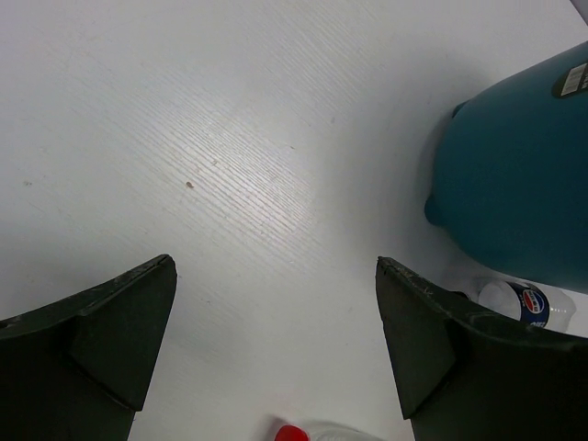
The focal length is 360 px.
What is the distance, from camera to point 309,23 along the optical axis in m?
0.344

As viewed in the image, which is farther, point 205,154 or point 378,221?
point 378,221

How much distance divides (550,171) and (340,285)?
19.9 centimetres

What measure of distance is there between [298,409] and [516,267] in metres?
0.244

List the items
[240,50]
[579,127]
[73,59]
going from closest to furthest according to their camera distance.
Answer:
[579,127]
[73,59]
[240,50]

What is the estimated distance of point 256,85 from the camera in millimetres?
329

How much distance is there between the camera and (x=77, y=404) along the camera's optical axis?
0.082 m

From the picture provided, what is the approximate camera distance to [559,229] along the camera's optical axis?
24.8 cm

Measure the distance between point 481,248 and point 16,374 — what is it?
1.189 ft

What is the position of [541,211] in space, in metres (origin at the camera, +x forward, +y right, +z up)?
(0.256, 0.183, 0.009)

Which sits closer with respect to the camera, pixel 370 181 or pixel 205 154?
pixel 205 154

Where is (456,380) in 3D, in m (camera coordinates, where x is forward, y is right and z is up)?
(0.080, 0.038, -0.035)

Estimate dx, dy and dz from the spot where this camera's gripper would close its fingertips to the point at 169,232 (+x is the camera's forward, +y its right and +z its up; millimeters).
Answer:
(157, -95, 9)

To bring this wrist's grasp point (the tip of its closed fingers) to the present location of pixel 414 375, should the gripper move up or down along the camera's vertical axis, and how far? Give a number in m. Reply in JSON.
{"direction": "down", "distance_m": 0.027}

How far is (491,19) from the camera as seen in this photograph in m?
0.420

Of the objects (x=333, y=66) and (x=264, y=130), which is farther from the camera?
(x=333, y=66)

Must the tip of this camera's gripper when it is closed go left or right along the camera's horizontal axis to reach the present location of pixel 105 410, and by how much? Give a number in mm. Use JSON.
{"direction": "left", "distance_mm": 43}

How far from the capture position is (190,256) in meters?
0.313

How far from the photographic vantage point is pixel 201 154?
314 mm

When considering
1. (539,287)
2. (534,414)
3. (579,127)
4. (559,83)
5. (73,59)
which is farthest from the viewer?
(539,287)

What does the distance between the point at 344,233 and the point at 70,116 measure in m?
0.259

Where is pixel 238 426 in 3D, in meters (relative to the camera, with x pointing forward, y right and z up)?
(0.330, -0.045, -0.187)

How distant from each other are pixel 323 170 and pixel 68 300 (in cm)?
28.4

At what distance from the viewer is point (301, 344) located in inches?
13.77

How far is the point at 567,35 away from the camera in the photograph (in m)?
0.463

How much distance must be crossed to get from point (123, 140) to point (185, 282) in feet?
0.423

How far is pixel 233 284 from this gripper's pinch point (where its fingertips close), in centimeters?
18.6
